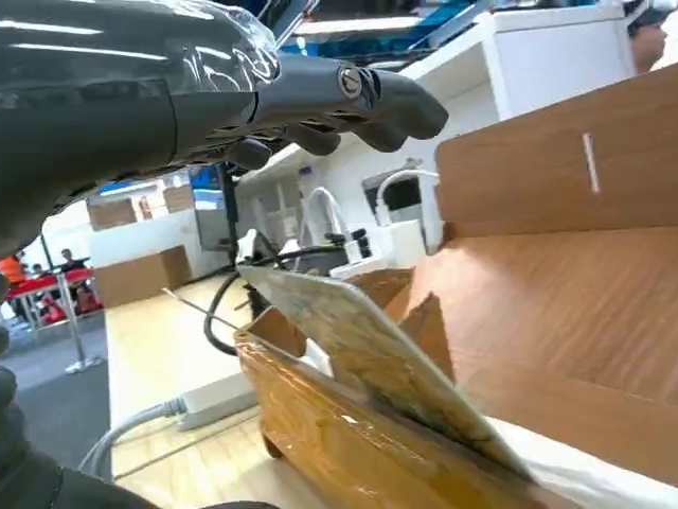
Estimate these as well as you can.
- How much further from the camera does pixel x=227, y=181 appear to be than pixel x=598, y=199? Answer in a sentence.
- Pixel x=227, y=181 is farther from the camera than pixel x=598, y=199 by 37.1 inches.
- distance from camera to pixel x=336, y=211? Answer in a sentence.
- The picture puts pixel x=336, y=211 at a depth of 42.3 inches.
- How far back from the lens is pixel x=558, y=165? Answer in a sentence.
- The picture puts pixel x=558, y=165 at a depth of 7.8 inches.
